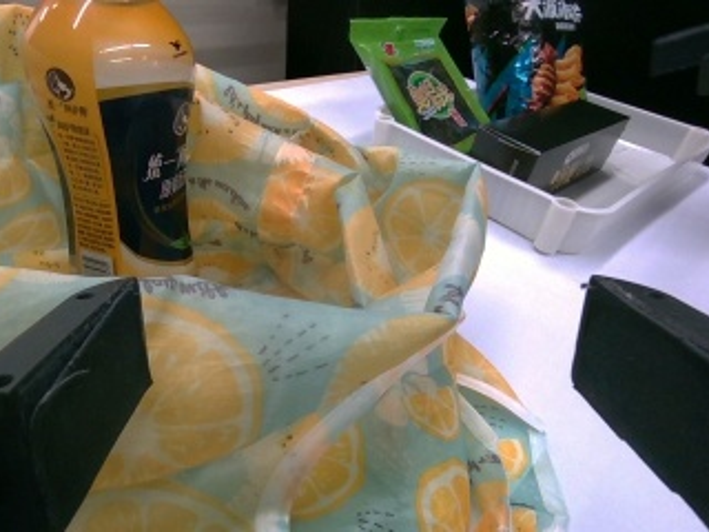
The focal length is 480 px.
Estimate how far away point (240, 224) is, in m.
0.230
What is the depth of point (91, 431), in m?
0.069
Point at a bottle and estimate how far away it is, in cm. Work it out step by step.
Pixel: (118, 134)
Opposite edges: (52, 137), (187, 137)
Span in pixels = 187 - 52 = 135 px
True span ≈ 4.9 cm
Distance from the camera = focal length × true span / span in pixels = 480 × 4.9 / 135 = 17.4 cm
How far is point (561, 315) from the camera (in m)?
0.280
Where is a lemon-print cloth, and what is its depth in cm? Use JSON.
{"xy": [284, 366], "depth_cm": 11.0}
